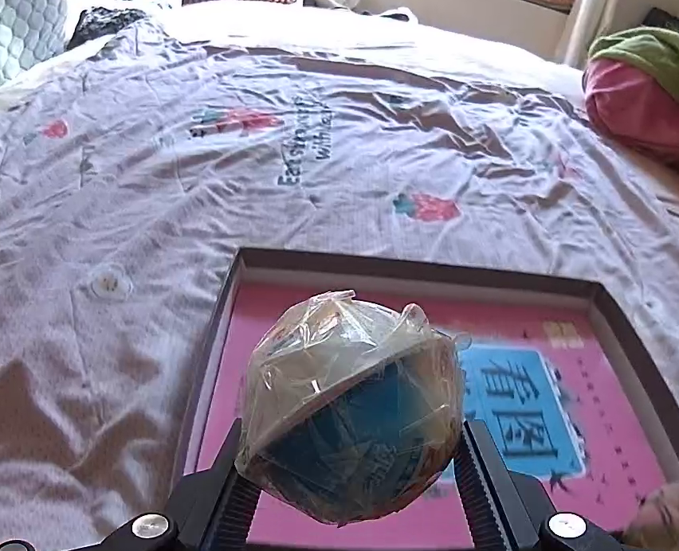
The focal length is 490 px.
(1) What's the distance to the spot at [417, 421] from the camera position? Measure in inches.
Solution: roughly 3.5 in
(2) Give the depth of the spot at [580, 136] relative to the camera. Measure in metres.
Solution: roughly 0.751 m
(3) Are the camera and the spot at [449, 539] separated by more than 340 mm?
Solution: nope
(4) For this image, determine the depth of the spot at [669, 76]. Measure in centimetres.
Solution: roughly 79.4 cm
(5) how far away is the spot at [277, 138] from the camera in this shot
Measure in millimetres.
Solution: roughly 578 mm
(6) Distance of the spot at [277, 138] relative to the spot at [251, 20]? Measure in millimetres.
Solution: roughly 867 mm
